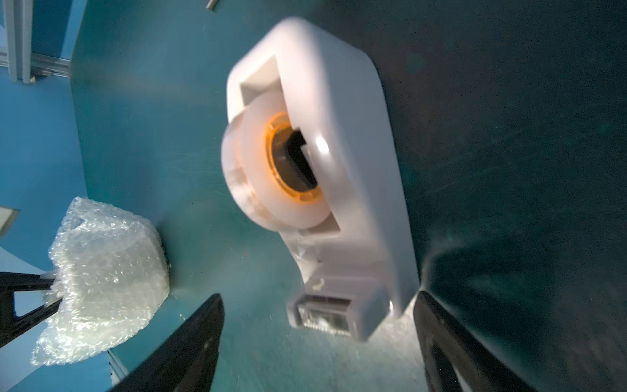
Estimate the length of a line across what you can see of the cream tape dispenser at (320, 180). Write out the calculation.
True span ~ 7.1 cm
Endpoints: (233, 198), (398, 165)
Span in pixels = sqrt((398 - 233)**2 + (198 - 165)**2) = 168 px
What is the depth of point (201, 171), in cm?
20.8
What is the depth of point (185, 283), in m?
0.253
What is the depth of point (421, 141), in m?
0.097
